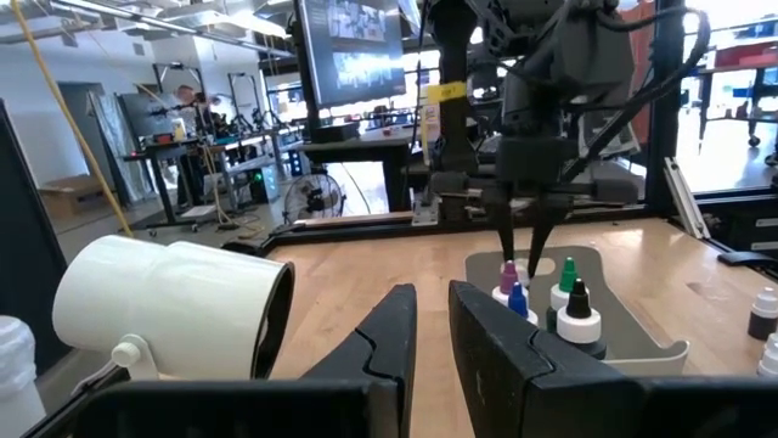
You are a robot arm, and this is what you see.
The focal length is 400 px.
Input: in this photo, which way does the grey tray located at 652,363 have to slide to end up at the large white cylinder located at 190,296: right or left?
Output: left
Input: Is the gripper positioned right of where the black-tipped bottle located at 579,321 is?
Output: No
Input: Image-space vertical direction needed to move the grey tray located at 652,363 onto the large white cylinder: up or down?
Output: up
